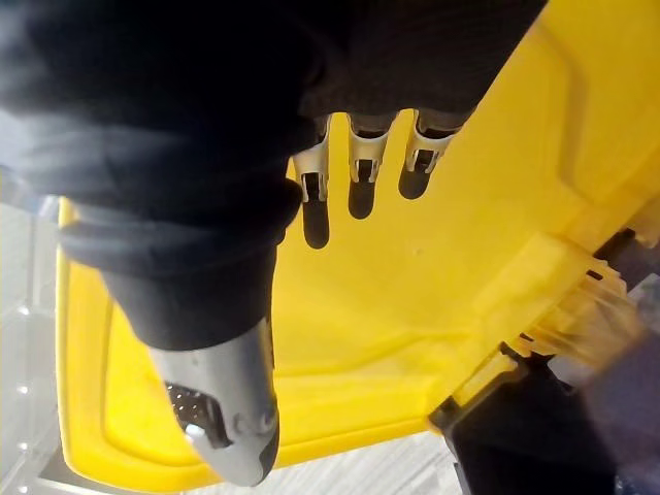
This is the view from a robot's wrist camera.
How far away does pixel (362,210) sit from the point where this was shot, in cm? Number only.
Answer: 17.2
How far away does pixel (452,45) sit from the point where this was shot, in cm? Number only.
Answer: 6.3
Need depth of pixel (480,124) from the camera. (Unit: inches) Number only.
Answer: 7.4
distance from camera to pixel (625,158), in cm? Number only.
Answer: 21.8
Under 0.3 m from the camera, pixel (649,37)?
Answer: yes
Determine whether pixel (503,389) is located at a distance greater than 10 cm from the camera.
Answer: yes
